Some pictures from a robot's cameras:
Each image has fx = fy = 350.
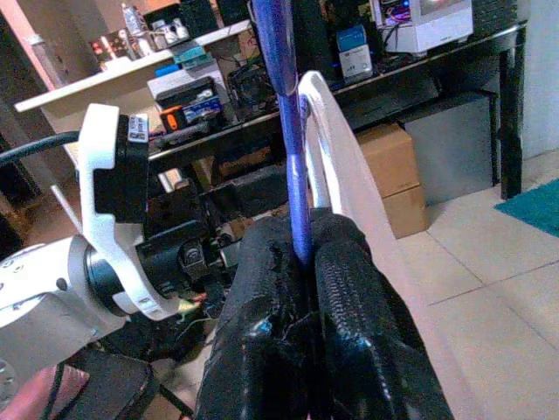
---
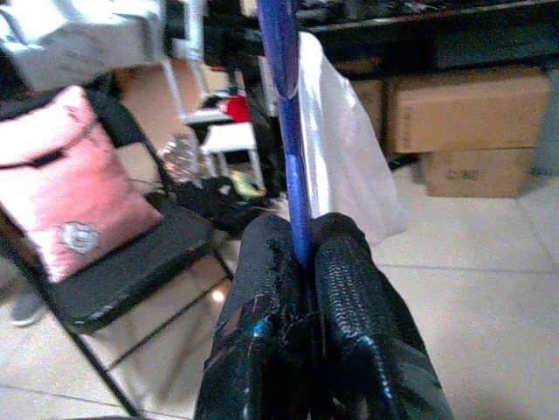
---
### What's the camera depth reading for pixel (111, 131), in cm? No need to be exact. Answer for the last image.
Approx. 97 cm

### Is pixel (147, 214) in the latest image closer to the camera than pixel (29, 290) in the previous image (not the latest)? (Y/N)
N

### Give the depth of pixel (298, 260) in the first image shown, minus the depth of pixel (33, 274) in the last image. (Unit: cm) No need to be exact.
-75 cm

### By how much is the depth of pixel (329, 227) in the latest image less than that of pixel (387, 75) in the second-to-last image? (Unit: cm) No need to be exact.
101 cm

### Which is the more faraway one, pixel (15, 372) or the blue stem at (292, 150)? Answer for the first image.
Pixel (15, 372)

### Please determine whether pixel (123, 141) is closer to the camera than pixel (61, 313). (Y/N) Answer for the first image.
Y

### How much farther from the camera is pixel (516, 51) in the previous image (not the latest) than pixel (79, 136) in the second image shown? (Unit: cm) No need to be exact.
26 cm

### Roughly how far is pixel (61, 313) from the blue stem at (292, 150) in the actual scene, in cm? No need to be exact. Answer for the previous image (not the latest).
Approx. 19 cm

